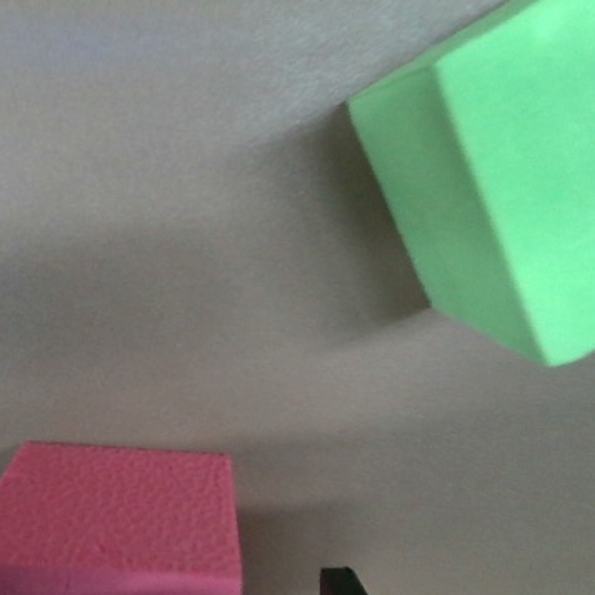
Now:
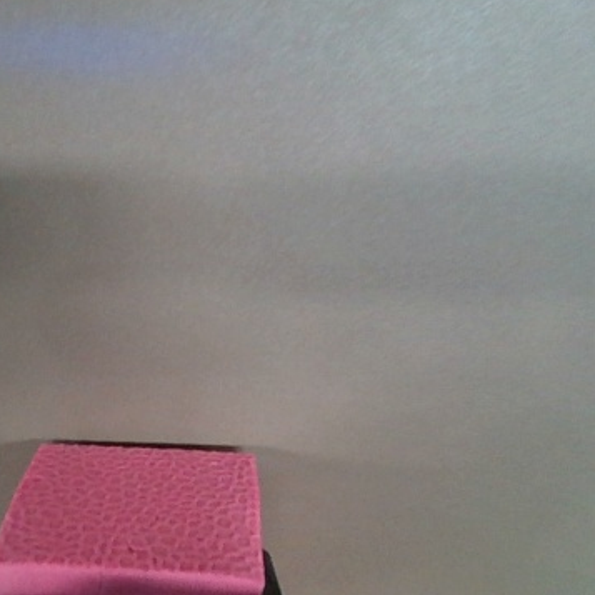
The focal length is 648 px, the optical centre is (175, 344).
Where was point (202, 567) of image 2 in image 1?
moved
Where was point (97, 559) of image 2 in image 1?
moved
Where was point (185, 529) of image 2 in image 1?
moved
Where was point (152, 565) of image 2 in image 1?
moved
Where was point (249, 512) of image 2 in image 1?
moved
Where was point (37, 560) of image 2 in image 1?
moved
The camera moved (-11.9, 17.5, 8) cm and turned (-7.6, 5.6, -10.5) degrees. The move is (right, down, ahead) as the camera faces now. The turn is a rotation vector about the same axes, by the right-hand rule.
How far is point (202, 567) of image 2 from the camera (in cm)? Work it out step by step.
Same point in image 1: it moved, so can't triangulate
Depth ≈ 12.8 cm
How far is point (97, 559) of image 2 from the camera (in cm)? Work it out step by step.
Same point in image 1: it moved, so can't triangulate
Depth ≈ 12.8 cm
